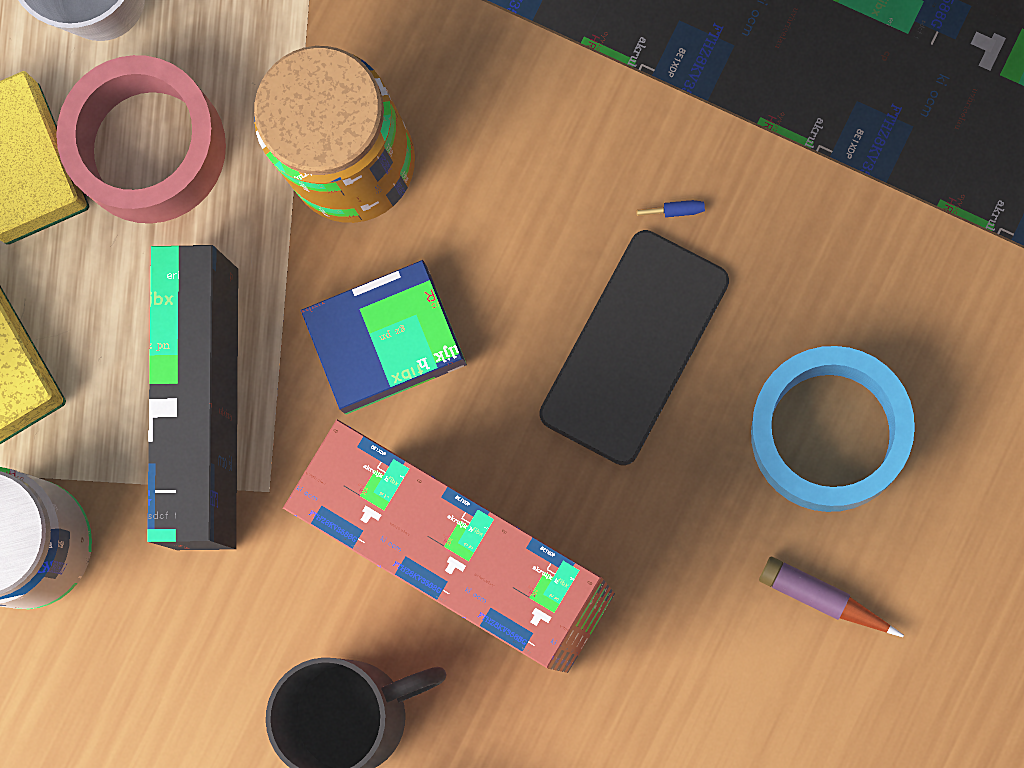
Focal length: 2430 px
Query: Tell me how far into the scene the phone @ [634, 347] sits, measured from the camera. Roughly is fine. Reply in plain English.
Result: Maybe 1.6m.
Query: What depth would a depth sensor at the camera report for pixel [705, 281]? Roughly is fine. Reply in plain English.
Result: I'd say 1.6m.
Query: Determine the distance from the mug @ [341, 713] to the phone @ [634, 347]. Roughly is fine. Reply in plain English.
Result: approx 0.3m
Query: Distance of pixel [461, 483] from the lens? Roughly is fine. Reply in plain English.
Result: Maybe 1.6m.
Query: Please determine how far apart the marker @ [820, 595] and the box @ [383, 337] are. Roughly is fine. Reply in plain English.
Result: roughly 0.3m
